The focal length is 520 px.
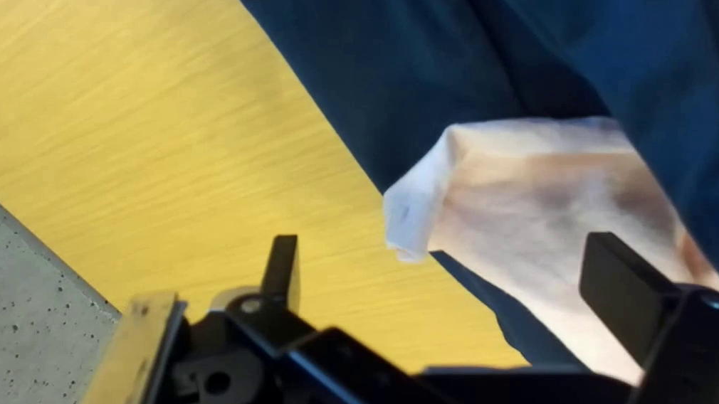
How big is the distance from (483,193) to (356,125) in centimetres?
5.5

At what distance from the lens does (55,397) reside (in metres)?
0.318

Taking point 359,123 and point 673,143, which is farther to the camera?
point 359,123

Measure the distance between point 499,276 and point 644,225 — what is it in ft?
0.176

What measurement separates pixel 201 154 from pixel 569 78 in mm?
162

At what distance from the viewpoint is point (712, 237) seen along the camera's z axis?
0.145m

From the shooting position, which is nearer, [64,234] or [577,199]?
[577,199]

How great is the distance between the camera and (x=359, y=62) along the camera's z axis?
187 millimetres

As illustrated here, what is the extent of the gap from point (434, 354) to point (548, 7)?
21.7cm

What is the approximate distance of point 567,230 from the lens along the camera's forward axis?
0.616 ft

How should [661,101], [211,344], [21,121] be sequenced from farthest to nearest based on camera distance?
[21,121]
[661,101]
[211,344]

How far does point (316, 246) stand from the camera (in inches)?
10.59

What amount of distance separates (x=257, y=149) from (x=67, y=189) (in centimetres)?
12.7

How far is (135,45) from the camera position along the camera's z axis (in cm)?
21.3

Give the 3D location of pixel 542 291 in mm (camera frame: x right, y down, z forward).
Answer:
(69, 34, 199)

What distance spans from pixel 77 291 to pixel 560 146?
31.5 cm

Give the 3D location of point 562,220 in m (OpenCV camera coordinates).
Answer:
(0.072, 0.007, 0.187)

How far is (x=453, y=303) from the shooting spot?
273mm

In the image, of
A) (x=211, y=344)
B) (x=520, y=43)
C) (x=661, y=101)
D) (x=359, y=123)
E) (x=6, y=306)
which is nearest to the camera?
(x=211, y=344)

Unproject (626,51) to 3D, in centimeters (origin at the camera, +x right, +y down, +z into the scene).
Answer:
(6.9, -3.9, 13.5)

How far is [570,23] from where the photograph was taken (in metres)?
0.142

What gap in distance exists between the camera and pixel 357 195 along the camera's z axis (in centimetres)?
24.0
